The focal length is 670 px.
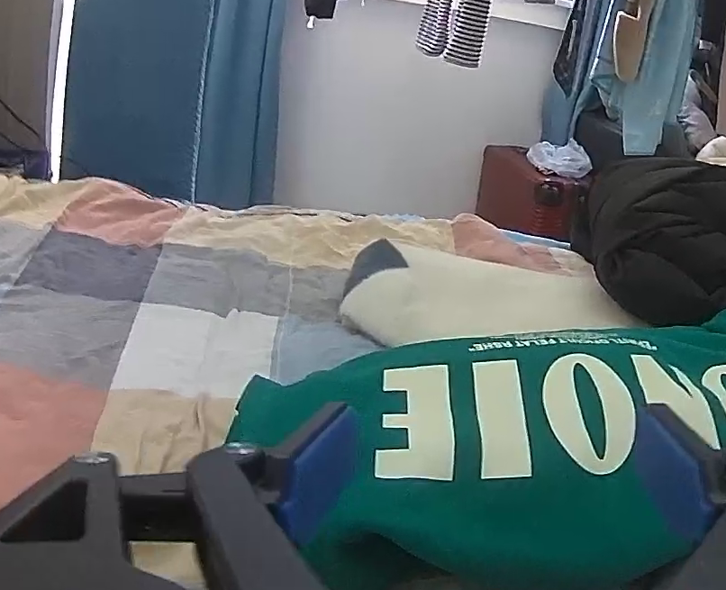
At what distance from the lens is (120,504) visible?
8.7 cm

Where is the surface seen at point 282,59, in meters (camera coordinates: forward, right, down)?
(2.625, -0.357, -0.948)

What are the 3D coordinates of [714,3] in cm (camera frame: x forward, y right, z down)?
(179.8, 110.2, -95.3)

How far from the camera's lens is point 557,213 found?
2.394 meters

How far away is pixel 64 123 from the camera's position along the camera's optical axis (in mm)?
1720

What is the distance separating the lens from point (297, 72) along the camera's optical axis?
2.658 meters

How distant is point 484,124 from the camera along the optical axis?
2834 millimetres

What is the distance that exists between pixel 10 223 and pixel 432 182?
218.5cm

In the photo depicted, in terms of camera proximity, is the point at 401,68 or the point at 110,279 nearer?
the point at 110,279

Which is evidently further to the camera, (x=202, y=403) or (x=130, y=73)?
(x=130, y=73)

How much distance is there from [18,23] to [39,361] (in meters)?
1.367

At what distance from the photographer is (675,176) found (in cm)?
82.6

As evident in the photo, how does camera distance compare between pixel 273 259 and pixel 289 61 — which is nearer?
pixel 273 259

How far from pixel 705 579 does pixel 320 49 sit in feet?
9.100

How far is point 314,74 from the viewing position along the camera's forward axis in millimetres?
2669

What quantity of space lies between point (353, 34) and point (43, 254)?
203.3 centimetres

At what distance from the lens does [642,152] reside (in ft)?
6.137
